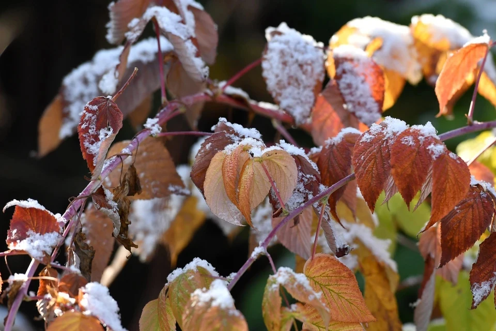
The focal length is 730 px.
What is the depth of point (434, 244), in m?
0.496
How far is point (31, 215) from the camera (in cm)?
40.2
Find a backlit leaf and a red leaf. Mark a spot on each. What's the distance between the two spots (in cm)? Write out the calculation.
Backlit leaf: pixel (337, 288), depth ≈ 41.1 cm
Red leaf: pixel (375, 158), depth ≈ 40.0 cm
Gap in the image plane ≈ 7.6 cm
Depth gap = 41.1 − 40.0 = 1.1 cm
Distance = √(gap in the image plane² + depth gap²) = √(7.6² + 1.1²) = 7.7 cm
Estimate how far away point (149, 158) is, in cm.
51.3
